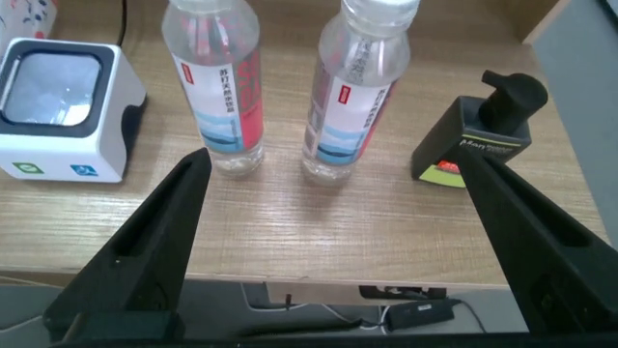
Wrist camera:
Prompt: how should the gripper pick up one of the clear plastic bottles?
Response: close gently around the middle of the bottle and keep it upright so the thin plastic doesn't crush.

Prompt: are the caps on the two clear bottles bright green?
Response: no, they're white

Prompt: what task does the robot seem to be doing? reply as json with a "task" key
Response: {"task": "reaching toward items on a table, probably to pick one up"}

Prompt: Distance, the dark pump bottle at (489,130) to the spot at (291,204) (m)? Roughly is fine.
Response: About 0.19 m

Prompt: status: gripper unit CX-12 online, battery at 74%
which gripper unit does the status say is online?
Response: CX-12

